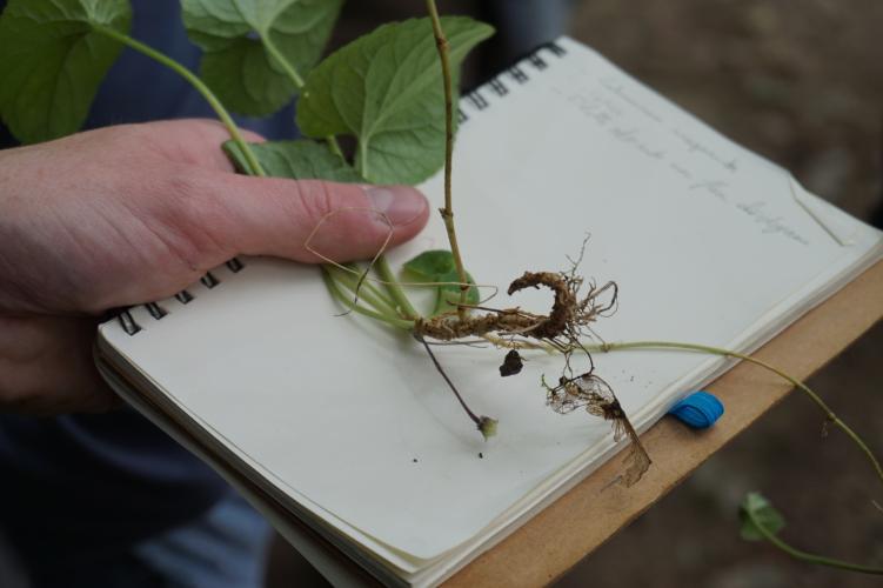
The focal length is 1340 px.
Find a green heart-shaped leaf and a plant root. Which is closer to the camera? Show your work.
Green heart-shaped leaf: at (389, 97), depth ≈ 40.6 cm
Plant root: at (553, 338), depth ≈ 36.2 cm
Comparison: 36.2 < 40.6
Closer: plant root
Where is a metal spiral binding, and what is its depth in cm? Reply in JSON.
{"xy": [462, 117], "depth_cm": 44.4}
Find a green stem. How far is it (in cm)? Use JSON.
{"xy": [194, 85], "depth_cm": 40.8}
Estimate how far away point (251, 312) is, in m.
0.386
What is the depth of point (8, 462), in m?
0.522
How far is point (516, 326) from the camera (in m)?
0.362
